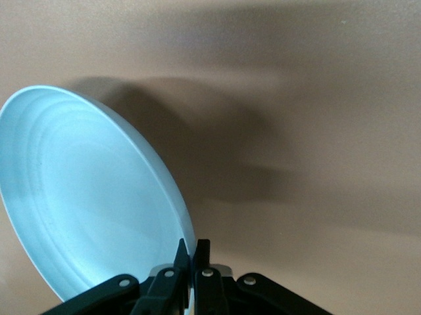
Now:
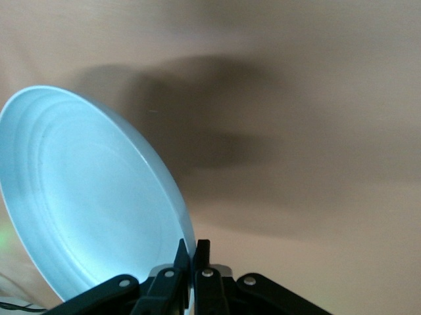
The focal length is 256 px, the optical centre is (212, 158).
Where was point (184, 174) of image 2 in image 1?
hidden
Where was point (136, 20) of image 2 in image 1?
[23, 14]
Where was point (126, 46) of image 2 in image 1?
[19, 40]
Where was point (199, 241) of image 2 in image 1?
on the gripper
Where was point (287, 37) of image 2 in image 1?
[154, 44]
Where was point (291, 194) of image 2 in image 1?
hidden
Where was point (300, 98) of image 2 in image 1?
[175, 107]
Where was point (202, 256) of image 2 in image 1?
on the gripper
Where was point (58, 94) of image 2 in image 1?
moved
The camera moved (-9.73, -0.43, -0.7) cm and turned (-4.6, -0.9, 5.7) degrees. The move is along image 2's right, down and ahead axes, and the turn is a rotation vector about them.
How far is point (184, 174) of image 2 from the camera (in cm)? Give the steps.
Match in image 1: hidden, so can't triangulate
Depth by eye ~ 28.2 cm
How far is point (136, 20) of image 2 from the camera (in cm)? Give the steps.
Match in image 1: (23, 14)
Lens distortion: small
Without the rotation = (23, 14) rotated by (4.6, 0.9, -5.7) degrees = (6, 8)
Shift in x = 6 - 136 = -130 px
Pixels from centre = 6 - 212 = -206 px
Depth = (focal length * move right - pixels from centre * move ahead) / shift = (256 * (-9.73) - (-206) * (-0.7)) / (-130) = (-2490.88 - 144.2) / (-130) = -2635.08 / (-130) = 20.3 cm
